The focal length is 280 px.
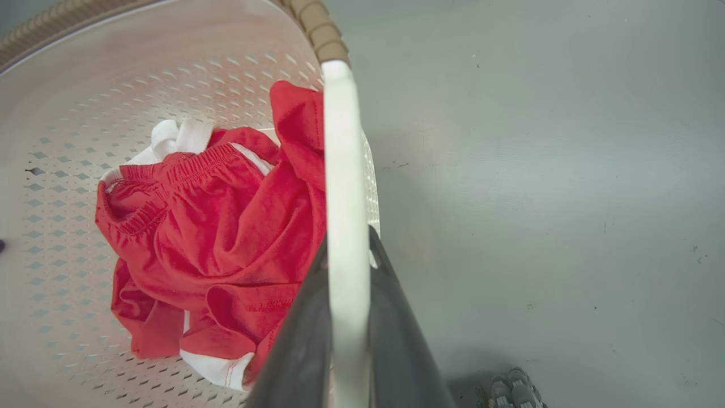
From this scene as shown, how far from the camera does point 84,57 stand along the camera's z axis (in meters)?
0.166

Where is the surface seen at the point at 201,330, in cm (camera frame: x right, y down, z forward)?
(-11.3, 7.2, 19.4)

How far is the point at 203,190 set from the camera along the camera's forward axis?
0.189m

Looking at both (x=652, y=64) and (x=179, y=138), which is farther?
(x=652, y=64)

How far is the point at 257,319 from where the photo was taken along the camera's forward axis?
17.7cm

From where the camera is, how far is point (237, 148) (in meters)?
0.192

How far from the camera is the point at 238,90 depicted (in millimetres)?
201

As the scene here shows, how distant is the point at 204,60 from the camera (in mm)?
179

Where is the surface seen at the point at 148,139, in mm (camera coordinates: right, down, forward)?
(-181, -73, 231)

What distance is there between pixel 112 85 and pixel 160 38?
62mm

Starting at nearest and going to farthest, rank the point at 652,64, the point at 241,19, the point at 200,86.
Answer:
1. the point at 241,19
2. the point at 200,86
3. the point at 652,64

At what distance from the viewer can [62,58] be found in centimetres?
16.1

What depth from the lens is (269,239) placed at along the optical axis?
180 millimetres

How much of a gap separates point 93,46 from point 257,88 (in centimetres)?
9.8

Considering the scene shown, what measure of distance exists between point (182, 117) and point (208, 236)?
0.110 m

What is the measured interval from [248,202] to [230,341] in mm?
93

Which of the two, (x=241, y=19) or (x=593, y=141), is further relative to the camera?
(x=593, y=141)

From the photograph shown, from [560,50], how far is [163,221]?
39.8 centimetres

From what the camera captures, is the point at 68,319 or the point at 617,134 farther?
the point at 617,134

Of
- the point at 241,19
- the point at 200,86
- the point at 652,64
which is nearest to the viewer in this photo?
the point at 241,19

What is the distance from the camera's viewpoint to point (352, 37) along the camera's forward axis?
1.080ft

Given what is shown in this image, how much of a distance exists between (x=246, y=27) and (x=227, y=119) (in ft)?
0.292

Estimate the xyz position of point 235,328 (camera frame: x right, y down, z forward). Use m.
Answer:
(-0.083, 0.065, 0.179)
